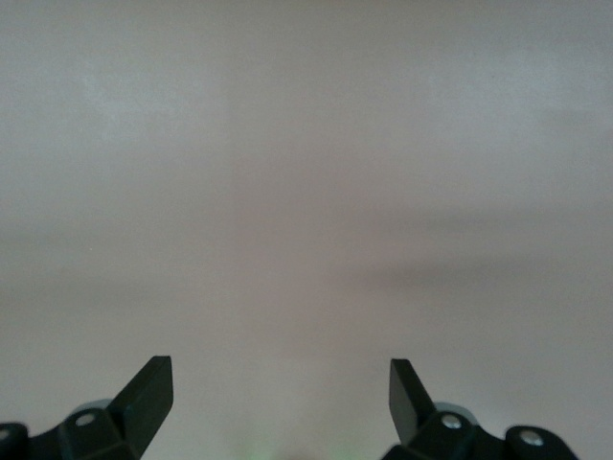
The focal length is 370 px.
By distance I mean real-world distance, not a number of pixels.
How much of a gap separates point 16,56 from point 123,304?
15.10 inches

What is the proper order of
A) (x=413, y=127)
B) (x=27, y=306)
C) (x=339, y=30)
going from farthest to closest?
1. (x=27, y=306)
2. (x=413, y=127)
3. (x=339, y=30)

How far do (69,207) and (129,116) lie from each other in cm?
16.8

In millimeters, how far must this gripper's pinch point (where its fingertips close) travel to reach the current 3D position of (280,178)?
419

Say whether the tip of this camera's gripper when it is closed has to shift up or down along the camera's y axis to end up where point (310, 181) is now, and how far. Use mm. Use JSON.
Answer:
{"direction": "up", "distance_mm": 135}

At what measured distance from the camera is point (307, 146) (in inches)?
21.59

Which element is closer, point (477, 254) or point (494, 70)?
point (494, 70)

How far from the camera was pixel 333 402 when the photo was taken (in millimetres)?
646

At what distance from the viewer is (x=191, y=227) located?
56.9 cm

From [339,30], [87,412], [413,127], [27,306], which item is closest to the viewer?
[87,412]

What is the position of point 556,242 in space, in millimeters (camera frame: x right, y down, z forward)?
(401, 18, 594)

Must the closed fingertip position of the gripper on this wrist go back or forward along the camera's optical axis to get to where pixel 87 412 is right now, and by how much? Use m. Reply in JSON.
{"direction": "back", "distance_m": 0.051}

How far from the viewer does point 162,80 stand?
52.1 cm

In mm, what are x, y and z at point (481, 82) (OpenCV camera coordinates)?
(251, -216, 536)

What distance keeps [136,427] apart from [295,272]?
47.3cm

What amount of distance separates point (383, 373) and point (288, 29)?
56.2 centimetres

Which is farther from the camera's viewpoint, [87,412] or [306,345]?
[306,345]

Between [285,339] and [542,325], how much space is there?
43.7 centimetres

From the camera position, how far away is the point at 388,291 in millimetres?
604

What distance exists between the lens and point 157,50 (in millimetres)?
512

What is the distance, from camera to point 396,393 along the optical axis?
0.460 ft

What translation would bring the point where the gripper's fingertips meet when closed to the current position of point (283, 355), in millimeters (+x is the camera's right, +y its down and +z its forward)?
(-31, 148, 459)

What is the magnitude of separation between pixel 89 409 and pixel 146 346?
553 millimetres

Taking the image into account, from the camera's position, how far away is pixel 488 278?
60.4 centimetres

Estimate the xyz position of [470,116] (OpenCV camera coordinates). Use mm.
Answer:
(240, -170, 546)

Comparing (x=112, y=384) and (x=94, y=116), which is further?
(x=112, y=384)

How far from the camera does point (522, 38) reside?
0.524 metres
